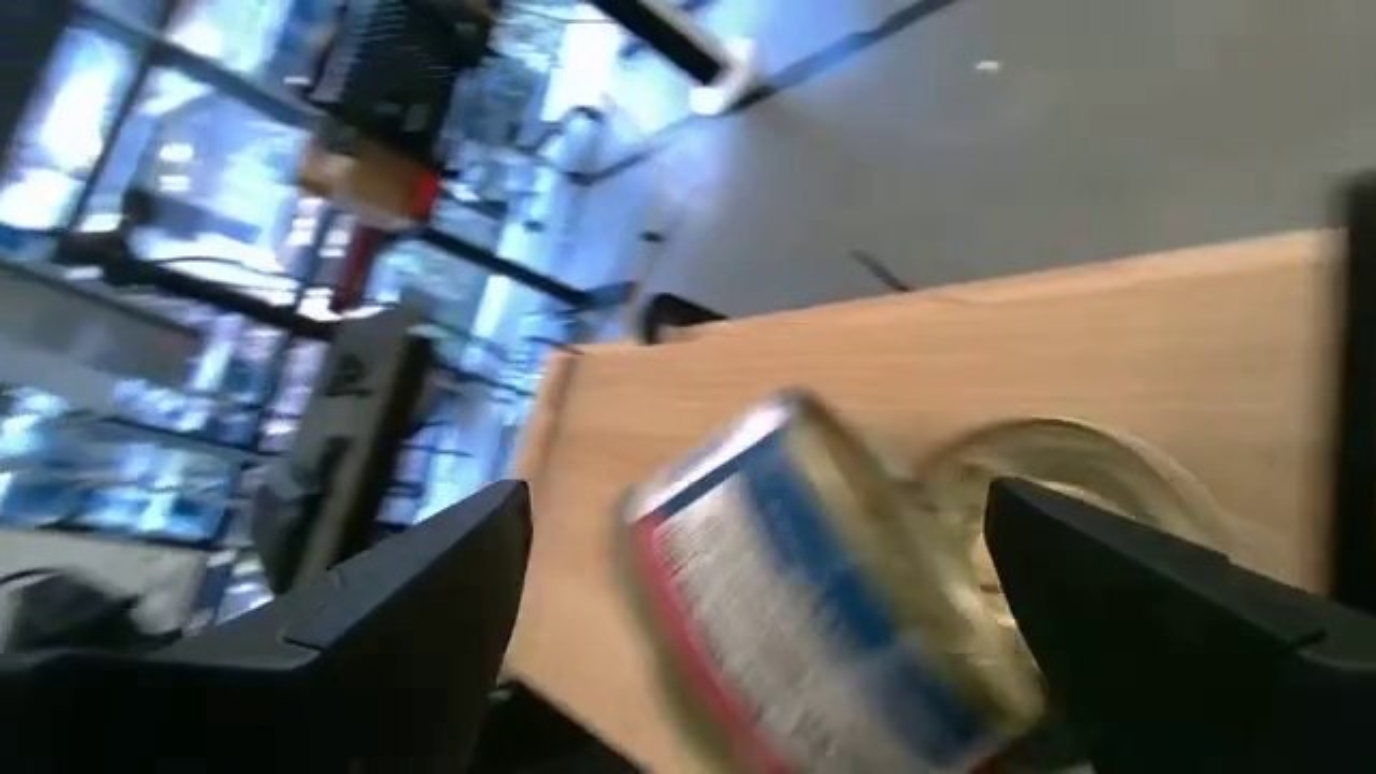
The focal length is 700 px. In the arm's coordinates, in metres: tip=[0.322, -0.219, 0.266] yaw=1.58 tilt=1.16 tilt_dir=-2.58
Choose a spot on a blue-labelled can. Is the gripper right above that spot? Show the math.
Blue-labelled can: pixel (828, 581)
Going straight down, the gripper lands at: (1106, 618)
Gap right in the image: about -0.022 m
Gap up in the image: about 0.000 m
Image right, in the arm's axes = (cos(yaw), sin(yaw)) = (cos(1.58), sin(1.58)) = (-0.009, 1.000)
Image up, in the arm's axes = (-sin(yaw), cos(yaw)) = (-1.000, -0.009)
Move = gap right * image right + gap up * image up = -0.022 * (-0.009, 1.000) + 0.000 * (-1.000, -0.009) = (0.000, -0.022) m
Target = tip + move = (0.322, -0.219) + (0.000, -0.022) = (0.322, -0.241) m
Length of the move = sqrt(0.000^2 + (-0.022)^2) = 0.022 m
Lined up (within 0.02 m)? 0.022 >= 0.02, so no
